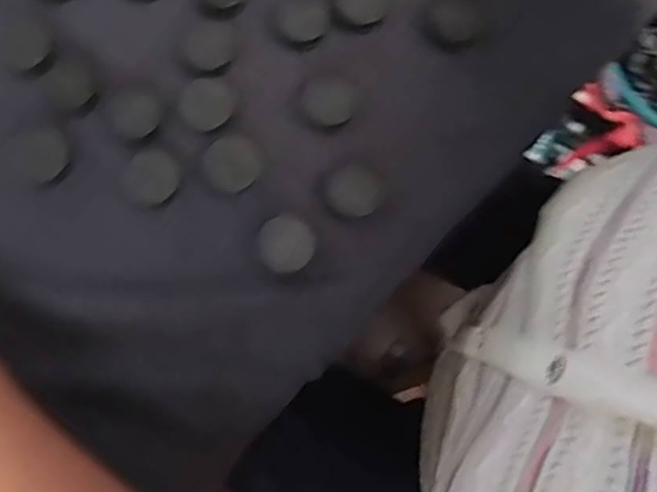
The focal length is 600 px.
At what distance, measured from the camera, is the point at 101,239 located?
34.5cm

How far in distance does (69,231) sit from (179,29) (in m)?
0.149

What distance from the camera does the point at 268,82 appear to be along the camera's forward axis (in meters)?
0.370

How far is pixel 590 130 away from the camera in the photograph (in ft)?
2.512

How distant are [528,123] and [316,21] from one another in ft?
0.471

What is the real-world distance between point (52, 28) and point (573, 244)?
328mm

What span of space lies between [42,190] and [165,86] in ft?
0.328

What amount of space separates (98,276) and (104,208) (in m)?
0.041

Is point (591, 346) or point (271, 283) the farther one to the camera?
point (271, 283)

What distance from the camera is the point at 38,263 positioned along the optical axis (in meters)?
0.336

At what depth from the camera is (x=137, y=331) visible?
34.5cm

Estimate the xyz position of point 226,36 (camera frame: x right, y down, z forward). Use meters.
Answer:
(-0.066, -0.137, 0.372)

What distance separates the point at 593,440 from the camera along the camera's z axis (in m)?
0.257

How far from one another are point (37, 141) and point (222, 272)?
5.56 inches

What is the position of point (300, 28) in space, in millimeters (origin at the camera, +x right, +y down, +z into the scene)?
(-19, -141, 378)

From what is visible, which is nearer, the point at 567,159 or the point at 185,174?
the point at 185,174

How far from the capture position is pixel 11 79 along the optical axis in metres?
0.348

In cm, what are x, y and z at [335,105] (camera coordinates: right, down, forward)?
(0.3, -9.0, 37.6)

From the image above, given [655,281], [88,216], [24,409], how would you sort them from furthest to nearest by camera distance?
[88,216] > [24,409] > [655,281]

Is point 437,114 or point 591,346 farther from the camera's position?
point 437,114

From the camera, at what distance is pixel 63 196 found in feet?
1.128

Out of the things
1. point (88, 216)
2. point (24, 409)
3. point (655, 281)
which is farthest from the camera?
point (88, 216)

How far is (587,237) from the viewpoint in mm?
302
